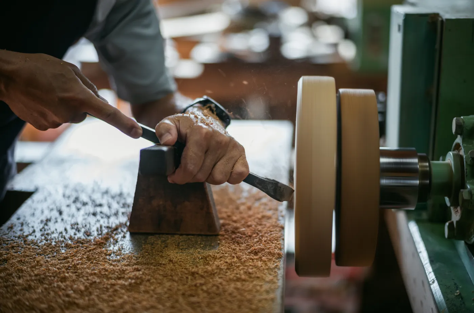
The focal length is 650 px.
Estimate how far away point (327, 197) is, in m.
0.705
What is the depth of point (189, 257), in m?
0.756
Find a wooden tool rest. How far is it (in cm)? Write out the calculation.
Pixel: (170, 198)
Edge pixels: (139, 152), (202, 234)
Size in pixels = sqrt((202 - 139)^2 + (234 - 152)^2) = 103 px
Physical size ≈ 12.8 cm
Distance from the camera = focal length * physical size / size in pixels = 650 * 12.8 / 103 = 80.8 cm
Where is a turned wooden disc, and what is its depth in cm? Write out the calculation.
Pixel: (316, 174)
Edge pixels: (313, 275), (317, 76)
Size in pixels = sqrt((317 - 313)^2 + (275 - 76)^2) = 199 px
Physical size ≈ 21.9 cm
Distance from the camera = focal length * physical size / size in pixels = 650 * 21.9 / 199 = 71.5 cm
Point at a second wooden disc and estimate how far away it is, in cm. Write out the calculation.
Pixel: (357, 178)
Edge pixels: (356, 265), (359, 90)
Size in pixels = sqrt((359 - 356)^2 + (265 - 90)^2) = 175 px
Physical size ≈ 19.8 cm
Distance from the camera = focal length * physical size / size in pixels = 650 * 19.8 / 175 = 73.5 cm
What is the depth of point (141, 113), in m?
1.065
